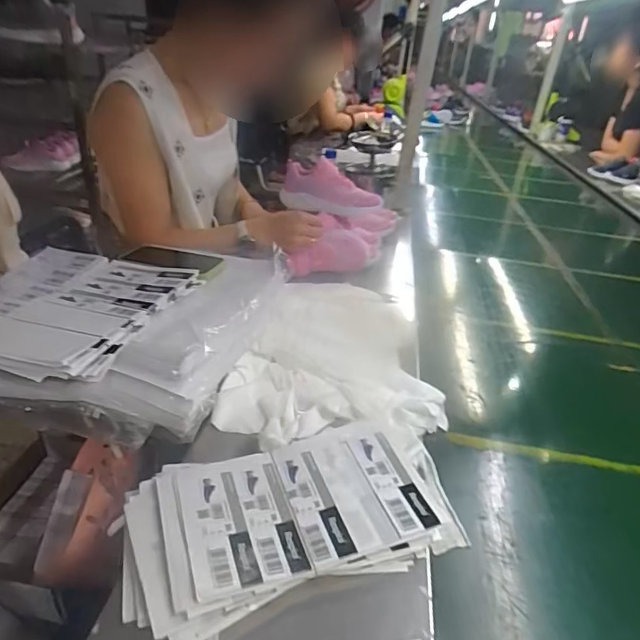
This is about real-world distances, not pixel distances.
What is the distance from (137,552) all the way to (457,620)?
0.943 ft

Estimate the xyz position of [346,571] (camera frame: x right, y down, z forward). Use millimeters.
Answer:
(23, 220, 427)

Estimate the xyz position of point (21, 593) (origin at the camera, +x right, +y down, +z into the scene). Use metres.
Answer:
(-0.491, 0.450, 0.803)

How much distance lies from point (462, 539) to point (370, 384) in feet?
0.73

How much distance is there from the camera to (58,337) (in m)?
0.52

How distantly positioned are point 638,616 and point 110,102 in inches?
37.98

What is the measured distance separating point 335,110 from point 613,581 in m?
2.16

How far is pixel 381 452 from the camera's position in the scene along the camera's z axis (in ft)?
1.74

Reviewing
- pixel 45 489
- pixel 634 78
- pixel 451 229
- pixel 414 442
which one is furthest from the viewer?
pixel 634 78

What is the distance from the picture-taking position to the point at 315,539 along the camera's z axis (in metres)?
0.44

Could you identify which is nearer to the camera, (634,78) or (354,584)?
(354,584)

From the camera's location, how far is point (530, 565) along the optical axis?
49.5cm

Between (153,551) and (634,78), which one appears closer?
(153,551)

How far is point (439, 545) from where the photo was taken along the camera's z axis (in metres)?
0.49

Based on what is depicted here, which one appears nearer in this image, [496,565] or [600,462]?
[496,565]

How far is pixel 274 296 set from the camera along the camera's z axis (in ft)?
2.32

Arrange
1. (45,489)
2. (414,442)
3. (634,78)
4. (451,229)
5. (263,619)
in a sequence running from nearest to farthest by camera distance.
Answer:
(263,619), (414,442), (45,489), (451,229), (634,78)

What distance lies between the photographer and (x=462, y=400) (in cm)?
71.7

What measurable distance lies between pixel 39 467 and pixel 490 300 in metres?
1.01

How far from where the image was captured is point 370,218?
1.15 meters

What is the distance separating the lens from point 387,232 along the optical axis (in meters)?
1.20

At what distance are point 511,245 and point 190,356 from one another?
1215mm

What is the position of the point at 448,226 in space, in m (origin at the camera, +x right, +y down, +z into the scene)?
(0.383, -0.279, 1.476)
